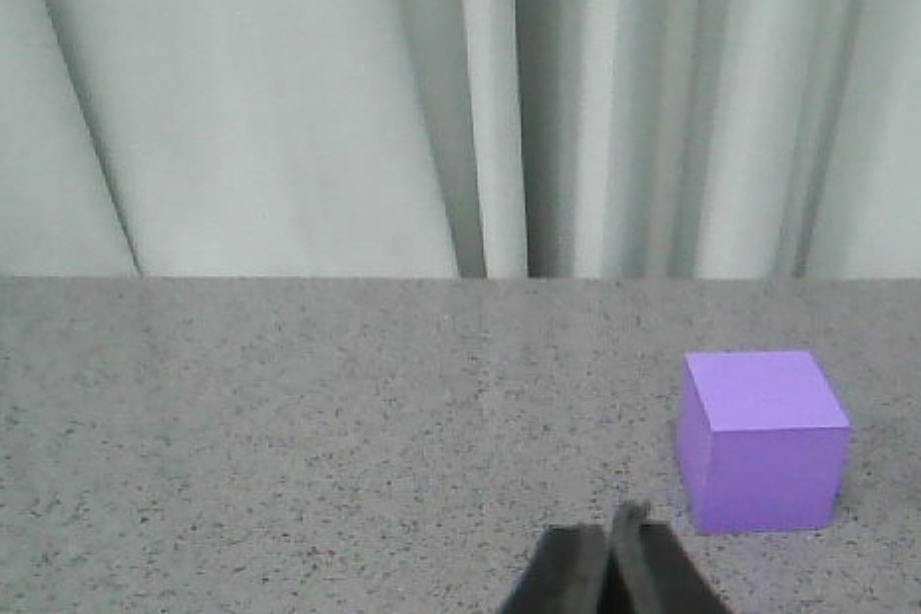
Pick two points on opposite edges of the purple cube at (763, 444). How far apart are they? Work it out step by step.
True span ≈ 8.2 cm
Edge pixels: (763, 352), (763, 529)
Apparent span = 529 - 352 = 177 px
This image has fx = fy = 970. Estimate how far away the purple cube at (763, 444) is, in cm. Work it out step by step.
Distance = focal length * true span / apparent span = 970 * 8.2 / 177 = 44.9 cm
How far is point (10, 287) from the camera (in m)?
0.59
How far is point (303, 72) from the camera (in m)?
0.56
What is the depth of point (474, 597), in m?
0.40
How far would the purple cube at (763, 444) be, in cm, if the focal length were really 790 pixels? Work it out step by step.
Distance = focal length * true span / apparent span = 790 * 8.2 / 177 = 36.6 cm
